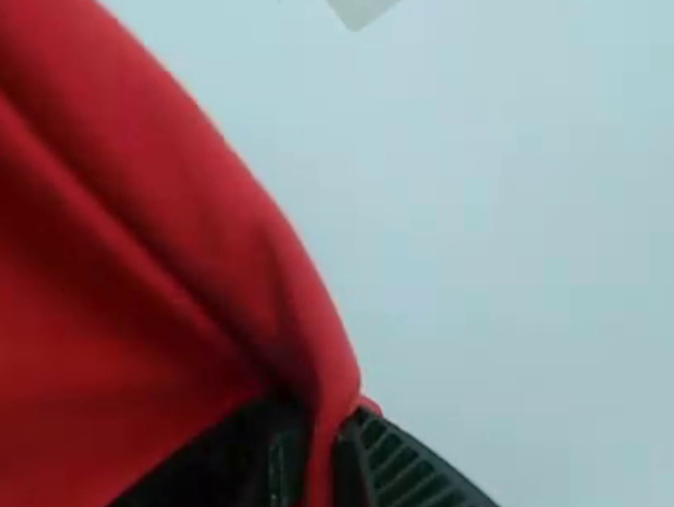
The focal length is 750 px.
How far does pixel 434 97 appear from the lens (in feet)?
1.151

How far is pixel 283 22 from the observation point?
0.360m

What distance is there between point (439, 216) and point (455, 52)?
7.6 cm

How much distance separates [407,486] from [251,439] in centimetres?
2.8

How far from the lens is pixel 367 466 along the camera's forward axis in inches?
4.37

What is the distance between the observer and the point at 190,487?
0.346 ft

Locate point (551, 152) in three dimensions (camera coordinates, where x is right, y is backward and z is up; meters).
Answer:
(0.099, -0.344, 0.047)

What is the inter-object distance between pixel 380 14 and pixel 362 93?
37mm

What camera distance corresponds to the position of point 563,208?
0.345 meters

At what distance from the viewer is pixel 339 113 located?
36.0 centimetres

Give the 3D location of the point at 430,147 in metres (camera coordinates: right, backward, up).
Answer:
(0.044, -0.354, 0.050)

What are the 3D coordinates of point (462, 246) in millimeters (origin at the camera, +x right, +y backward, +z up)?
(60, -356, 3)

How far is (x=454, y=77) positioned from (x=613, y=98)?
72 mm

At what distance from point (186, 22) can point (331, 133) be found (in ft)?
0.285

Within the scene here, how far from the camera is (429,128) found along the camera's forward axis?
0.353 meters

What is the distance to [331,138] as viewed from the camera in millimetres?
362

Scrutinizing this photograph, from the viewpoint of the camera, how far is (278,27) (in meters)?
0.360

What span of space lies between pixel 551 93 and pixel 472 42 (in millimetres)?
43
